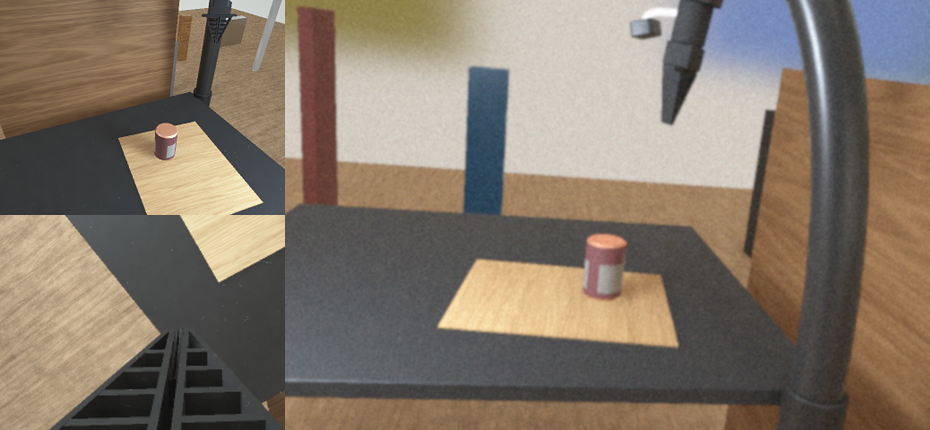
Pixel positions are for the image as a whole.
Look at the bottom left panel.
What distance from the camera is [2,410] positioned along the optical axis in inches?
63.90

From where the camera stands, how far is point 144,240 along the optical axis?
1.580 feet

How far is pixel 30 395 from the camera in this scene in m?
1.56

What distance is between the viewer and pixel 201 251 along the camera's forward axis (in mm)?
464
